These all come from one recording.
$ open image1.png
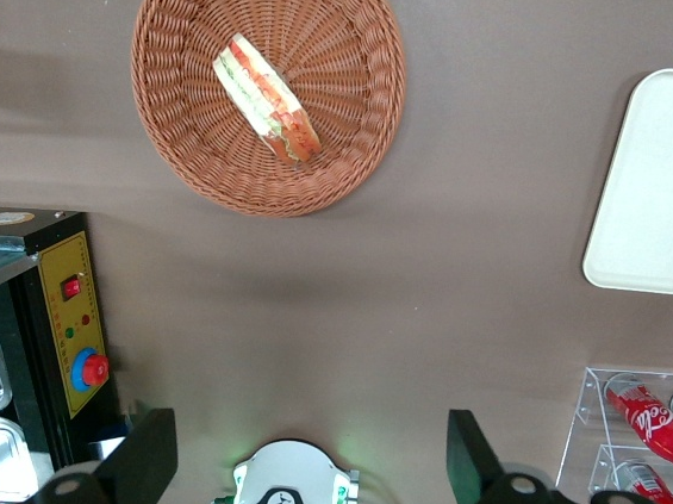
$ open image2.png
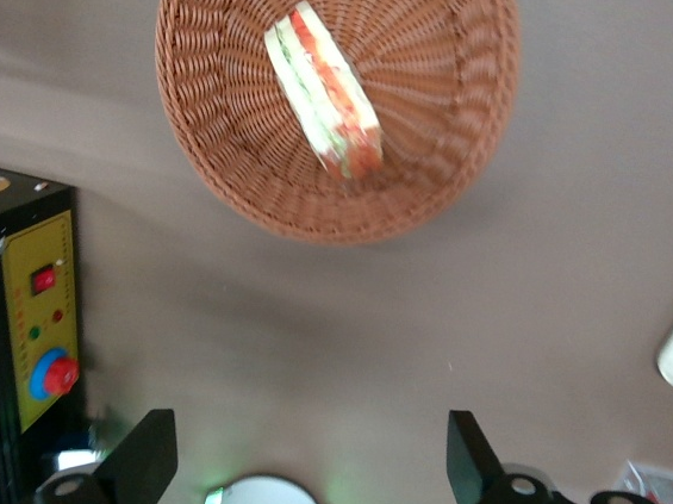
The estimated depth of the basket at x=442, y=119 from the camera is 0.42 m.
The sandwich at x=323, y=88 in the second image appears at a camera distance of 0.34 m.
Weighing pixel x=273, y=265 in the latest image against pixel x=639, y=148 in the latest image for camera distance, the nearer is pixel x=639, y=148 in the latest image.
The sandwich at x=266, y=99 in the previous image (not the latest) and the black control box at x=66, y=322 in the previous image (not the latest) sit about 0.38 m from each other.
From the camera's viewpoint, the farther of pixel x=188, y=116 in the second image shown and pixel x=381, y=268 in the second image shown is pixel x=381, y=268 in the second image shown.
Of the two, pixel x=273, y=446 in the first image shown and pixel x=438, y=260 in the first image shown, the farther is pixel x=273, y=446 in the first image shown.
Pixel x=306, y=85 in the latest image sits 0.35 m from the camera.
